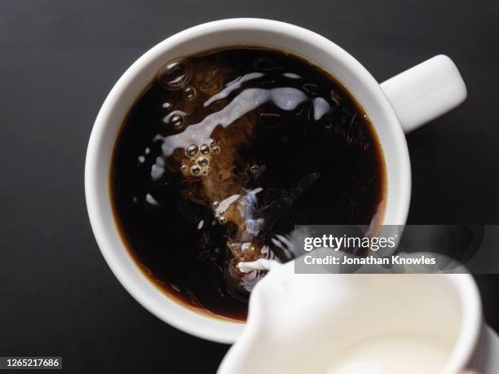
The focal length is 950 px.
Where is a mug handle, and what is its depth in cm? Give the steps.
Location: (425, 91)
Edge pixels: (394, 108), (459, 73)
Span in the image = √((459 − 394)² + (108 − 73)²) = 74 px
Real span ≈ 2.0 cm
Distance from the camera = focal length × real span / span in the image = 950 × 2.0 / 74 = 25.7 cm
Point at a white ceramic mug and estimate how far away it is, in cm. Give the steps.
Location: (375, 100)
Edge pixels: (88, 211), (447, 58)
Span in the image = √((447 − 88)² + (211 − 58)²) = 390 px
Real span ≈ 10.7 cm
Distance from the camera = focal length × real span / span in the image = 950 × 10.7 / 390 = 26.1 cm
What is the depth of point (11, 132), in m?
0.308
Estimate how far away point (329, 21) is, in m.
0.307
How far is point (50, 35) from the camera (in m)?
0.307
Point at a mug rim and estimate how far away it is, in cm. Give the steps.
Location: (124, 86)
Edge pixels: (102, 253), (349, 55)
Span in the image = √((349 − 102)² + (253 − 55)²) = 317 px
Real span ≈ 8.6 cm
Distance from the camera = focal length × real span / span in the image = 950 × 8.6 / 317 = 25.8 cm
